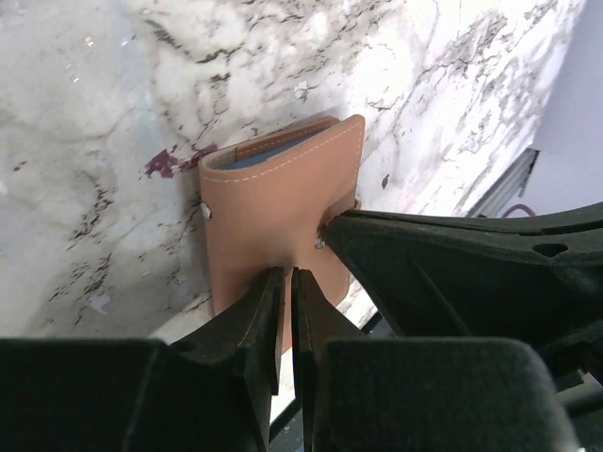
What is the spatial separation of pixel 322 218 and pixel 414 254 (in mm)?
40

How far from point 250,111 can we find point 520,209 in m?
0.69

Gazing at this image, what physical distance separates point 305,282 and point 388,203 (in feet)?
0.46

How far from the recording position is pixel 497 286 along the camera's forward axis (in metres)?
0.12

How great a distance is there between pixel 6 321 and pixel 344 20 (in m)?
0.15

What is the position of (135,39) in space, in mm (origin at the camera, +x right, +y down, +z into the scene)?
(-41, -47, 89)

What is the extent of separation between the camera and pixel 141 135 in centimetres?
10.1

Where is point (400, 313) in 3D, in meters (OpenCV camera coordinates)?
(0.039, 0.033, 0.149)

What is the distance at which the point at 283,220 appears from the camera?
135 millimetres

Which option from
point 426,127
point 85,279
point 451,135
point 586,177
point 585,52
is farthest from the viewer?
point 586,177

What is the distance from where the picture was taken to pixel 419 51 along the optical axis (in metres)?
0.20

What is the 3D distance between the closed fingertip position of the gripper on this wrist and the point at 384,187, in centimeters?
11.2

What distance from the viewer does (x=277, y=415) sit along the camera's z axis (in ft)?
0.85

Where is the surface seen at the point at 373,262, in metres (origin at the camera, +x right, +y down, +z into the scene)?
(0.028, 0.013, 0.150)

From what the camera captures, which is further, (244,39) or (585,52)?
(585,52)

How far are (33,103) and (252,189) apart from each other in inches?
2.30

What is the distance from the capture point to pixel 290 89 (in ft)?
0.45

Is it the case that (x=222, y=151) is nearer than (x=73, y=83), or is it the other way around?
(x=73, y=83)

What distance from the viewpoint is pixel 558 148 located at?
58.6 cm

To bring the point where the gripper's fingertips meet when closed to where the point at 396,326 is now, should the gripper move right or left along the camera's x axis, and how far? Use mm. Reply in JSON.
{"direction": "right", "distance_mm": 44}

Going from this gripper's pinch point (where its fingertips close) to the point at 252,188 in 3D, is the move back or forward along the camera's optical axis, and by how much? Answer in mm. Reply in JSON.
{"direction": "back", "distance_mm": 32}

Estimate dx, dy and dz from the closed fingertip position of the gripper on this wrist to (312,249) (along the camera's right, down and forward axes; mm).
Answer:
(10, -11, 10)

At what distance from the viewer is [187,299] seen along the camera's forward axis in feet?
0.46

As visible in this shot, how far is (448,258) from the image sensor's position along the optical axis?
0.435ft

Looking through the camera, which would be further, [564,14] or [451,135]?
[564,14]

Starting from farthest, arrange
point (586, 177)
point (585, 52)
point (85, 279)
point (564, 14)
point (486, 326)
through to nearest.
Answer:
point (586, 177) > point (585, 52) > point (564, 14) > point (486, 326) > point (85, 279)

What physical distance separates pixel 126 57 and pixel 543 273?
0.13 metres
